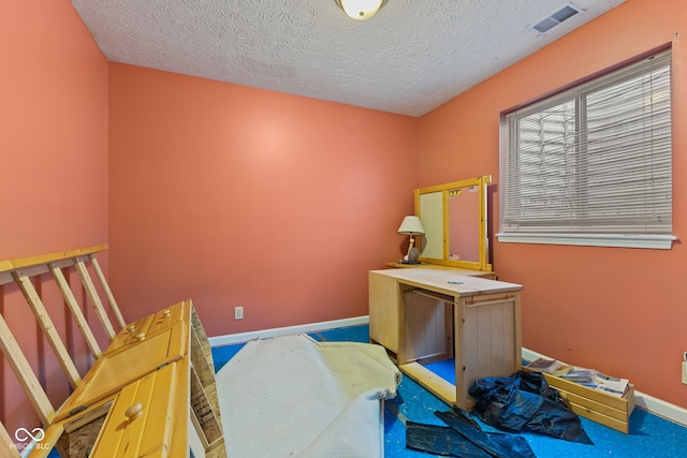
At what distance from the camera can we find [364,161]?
3500 mm

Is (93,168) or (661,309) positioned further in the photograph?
(93,168)

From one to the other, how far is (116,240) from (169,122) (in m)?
1.14

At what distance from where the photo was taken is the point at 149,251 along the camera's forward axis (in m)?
2.62

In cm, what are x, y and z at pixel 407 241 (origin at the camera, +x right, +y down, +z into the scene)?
(82, 16, 373)

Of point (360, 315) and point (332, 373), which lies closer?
point (332, 373)

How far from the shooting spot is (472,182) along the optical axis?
2.87m

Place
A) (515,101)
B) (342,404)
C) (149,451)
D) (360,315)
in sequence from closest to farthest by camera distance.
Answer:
(149,451) → (342,404) → (515,101) → (360,315)

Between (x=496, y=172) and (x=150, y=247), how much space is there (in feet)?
10.7

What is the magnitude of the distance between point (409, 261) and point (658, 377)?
2026 mm

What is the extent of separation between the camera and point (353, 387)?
6.17 feet

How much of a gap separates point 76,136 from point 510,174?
132 inches

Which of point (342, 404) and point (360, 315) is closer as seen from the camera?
point (342, 404)

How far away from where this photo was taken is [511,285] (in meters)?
1.90

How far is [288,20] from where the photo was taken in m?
2.02

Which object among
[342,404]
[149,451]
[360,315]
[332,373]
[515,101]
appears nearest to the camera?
[149,451]

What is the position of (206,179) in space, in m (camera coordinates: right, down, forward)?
(-1.31, -0.47, 2.79)

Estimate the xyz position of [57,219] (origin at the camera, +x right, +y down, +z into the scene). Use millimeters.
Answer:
(-1644, -56, 1677)

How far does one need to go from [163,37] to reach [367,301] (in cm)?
313

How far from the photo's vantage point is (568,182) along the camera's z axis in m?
2.23

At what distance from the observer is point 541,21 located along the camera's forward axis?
2033 mm

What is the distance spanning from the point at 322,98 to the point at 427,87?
1.12 metres

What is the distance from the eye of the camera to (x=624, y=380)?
1.76 m
